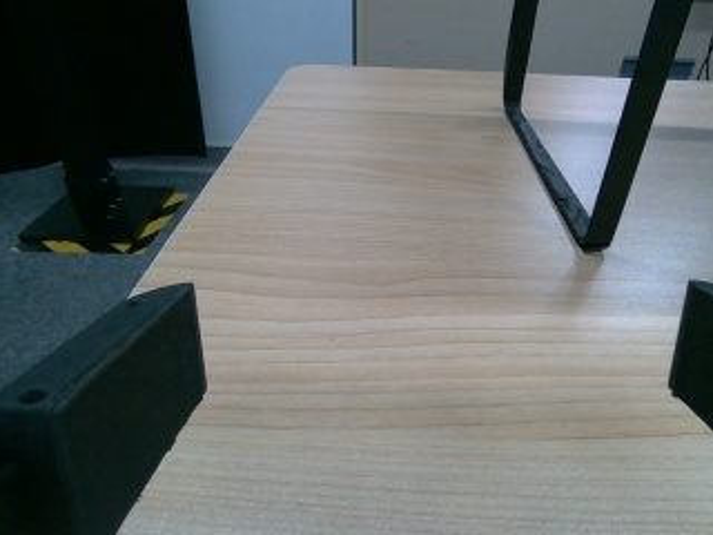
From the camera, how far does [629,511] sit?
0.325 ft

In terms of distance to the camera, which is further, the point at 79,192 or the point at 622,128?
the point at 79,192

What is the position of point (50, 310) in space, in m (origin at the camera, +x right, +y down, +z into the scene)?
(-0.589, 0.084, 0.955)

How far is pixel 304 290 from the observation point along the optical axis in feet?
0.523

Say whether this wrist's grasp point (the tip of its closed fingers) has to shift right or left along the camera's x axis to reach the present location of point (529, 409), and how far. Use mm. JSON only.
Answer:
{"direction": "right", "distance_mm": 28}

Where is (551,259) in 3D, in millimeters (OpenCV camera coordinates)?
(73, -3, 176)

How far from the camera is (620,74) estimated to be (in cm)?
135.7

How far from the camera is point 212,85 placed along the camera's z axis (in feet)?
4.726

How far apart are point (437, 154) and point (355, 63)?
4.069 ft

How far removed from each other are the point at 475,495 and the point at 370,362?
0.045 metres

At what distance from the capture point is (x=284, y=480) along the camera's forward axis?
0.105 meters

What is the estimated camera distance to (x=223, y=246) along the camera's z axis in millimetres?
180

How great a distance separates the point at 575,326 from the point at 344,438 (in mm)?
81

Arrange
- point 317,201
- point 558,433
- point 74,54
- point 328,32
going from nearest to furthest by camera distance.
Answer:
1. point 558,433
2. point 317,201
3. point 74,54
4. point 328,32

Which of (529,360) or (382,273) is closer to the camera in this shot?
(529,360)

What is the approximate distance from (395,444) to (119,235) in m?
1.152

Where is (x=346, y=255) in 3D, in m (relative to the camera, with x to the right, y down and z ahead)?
(-0.003, -0.004, 0.177)

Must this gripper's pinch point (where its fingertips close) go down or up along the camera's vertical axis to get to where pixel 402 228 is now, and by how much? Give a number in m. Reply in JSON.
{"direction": "up", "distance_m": 0.022}

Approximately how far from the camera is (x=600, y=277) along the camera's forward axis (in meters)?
0.168

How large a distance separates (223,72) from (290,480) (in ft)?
4.906

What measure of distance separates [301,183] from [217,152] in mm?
1394

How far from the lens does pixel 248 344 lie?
14.0 centimetres

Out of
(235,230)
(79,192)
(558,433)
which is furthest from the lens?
(79,192)

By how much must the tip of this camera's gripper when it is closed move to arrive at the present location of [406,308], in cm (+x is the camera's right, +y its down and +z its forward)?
(0.0, 0.7, 4.1)

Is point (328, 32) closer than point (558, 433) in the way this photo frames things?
No

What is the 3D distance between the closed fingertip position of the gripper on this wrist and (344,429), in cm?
3.8

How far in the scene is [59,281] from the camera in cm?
102.6
